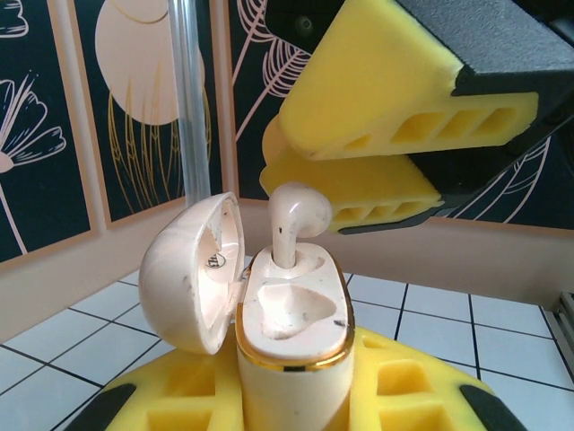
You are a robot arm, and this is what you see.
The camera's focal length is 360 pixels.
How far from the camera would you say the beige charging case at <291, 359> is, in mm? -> 58 mm
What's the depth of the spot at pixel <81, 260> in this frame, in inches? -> 23.2 in
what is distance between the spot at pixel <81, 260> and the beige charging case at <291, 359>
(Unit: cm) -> 63.4 cm
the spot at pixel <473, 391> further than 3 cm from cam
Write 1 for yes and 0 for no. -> 1
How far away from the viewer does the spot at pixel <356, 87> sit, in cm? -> 7.9 cm
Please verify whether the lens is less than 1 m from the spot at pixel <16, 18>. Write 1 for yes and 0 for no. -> 1
